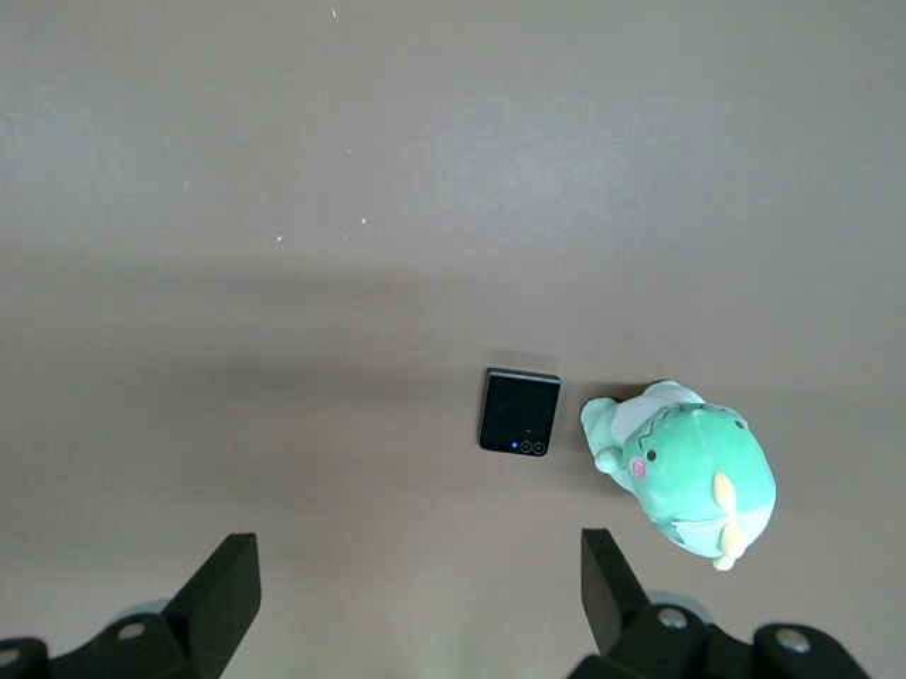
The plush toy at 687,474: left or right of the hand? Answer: right
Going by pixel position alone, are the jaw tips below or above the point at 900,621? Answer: above
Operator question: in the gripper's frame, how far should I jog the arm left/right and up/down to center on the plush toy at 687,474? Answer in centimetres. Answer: 17.5 to the right, 5.8 down
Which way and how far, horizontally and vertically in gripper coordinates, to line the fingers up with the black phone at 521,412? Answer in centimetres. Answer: 7.9 to the right, 5.4 down
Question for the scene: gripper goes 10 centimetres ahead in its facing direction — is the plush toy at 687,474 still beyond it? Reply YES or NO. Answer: YES
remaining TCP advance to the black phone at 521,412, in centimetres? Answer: 37.4
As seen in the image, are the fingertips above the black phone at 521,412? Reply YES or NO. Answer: NO
